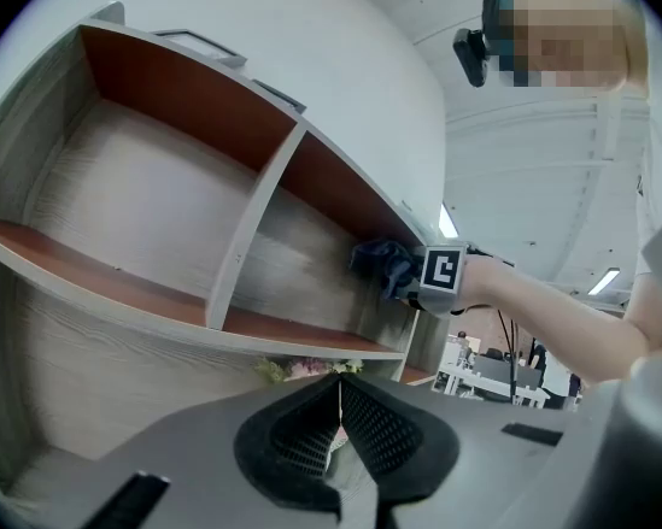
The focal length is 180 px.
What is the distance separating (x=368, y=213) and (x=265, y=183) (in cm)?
18.2

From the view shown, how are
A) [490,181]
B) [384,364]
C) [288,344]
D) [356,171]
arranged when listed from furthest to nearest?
[490,181] → [384,364] → [356,171] → [288,344]

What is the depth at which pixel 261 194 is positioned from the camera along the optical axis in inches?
5.78

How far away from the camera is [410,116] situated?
576 millimetres

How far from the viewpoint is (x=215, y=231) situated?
0.757ft

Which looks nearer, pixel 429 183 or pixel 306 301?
pixel 306 301

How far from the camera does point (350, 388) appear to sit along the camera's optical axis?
8.9 centimetres

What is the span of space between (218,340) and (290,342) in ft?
0.211

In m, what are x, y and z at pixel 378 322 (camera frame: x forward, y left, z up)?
(0.363, -0.099, -0.122)

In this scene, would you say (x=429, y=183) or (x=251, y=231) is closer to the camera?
(x=251, y=231)

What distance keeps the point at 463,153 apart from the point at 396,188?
1794 millimetres

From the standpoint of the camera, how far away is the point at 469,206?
2089 millimetres

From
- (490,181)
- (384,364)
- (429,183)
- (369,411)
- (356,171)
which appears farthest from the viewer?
(490,181)

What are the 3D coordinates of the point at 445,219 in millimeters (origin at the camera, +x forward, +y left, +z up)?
(2006, -1410, 579)

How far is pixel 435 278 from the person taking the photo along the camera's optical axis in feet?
0.623

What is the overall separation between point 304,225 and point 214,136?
0.195 m

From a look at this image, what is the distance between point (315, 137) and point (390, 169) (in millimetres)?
373

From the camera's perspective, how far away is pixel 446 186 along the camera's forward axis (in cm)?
196.6

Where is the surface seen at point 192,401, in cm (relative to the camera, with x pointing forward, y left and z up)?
(19.4, 21.4, -20.1)

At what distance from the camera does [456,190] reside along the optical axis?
196.2cm

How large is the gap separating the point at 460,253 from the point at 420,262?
0.129 m

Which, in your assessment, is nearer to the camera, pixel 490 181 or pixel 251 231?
pixel 251 231

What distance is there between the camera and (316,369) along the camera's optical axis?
24.1 centimetres
